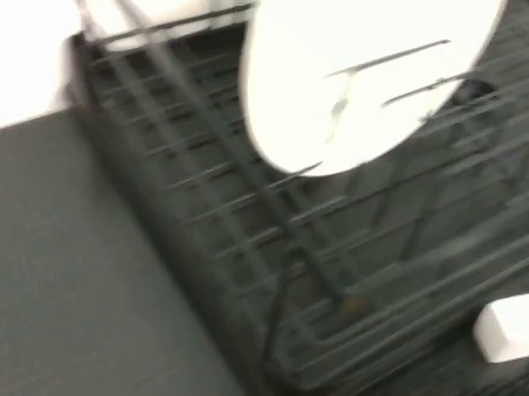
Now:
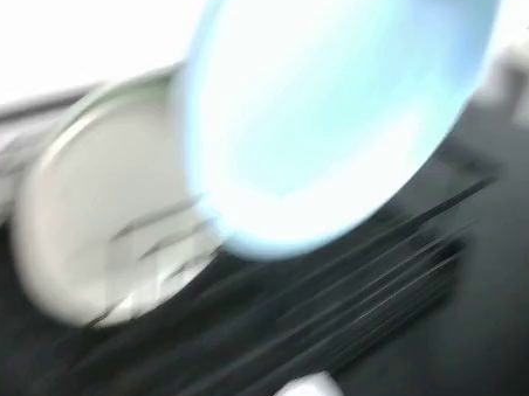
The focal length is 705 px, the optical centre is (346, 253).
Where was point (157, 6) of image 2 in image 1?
out of view
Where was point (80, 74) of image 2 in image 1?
out of view
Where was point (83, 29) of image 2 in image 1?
out of view
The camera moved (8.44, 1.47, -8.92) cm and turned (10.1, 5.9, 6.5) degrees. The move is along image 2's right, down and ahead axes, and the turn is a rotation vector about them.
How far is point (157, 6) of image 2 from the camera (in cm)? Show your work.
Match in image 1: out of view, so can't triangulate
Depth by eye ≈ 63.5 cm
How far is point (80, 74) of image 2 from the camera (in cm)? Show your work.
Match in image 1: out of view, so can't triangulate
Depth by eye ≈ 61.4 cm
